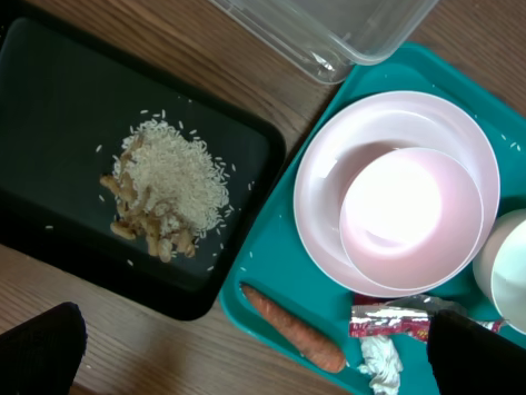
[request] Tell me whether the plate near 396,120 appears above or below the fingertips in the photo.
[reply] Above.
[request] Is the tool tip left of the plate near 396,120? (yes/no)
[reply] Yes.
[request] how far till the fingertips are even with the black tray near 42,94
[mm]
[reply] Approximately 251mm.
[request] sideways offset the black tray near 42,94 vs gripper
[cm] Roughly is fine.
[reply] Left: 19cm.
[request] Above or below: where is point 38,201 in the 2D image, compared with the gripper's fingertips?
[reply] Above.
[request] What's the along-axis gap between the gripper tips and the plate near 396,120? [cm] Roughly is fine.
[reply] Approximately 24cm.
